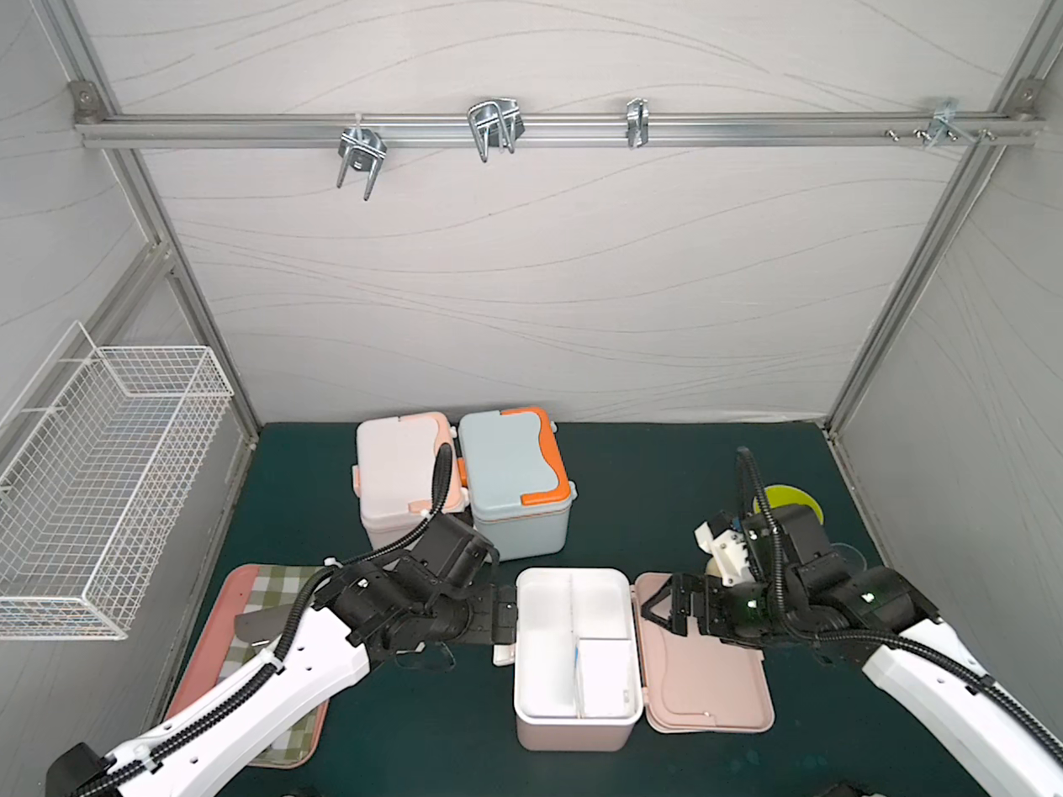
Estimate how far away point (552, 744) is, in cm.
83.5
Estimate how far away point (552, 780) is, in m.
0.826
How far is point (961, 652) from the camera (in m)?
0.494
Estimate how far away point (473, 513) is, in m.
0.944
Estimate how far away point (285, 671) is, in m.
0.470
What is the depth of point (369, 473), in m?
0.967
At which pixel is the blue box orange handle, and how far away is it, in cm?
(526, 494), 93.3 cm
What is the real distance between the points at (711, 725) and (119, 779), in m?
0.629
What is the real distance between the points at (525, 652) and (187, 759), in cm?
45.5
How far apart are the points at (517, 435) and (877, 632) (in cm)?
63.1
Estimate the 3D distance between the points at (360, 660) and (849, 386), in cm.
107.8
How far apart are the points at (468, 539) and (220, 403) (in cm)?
43.3
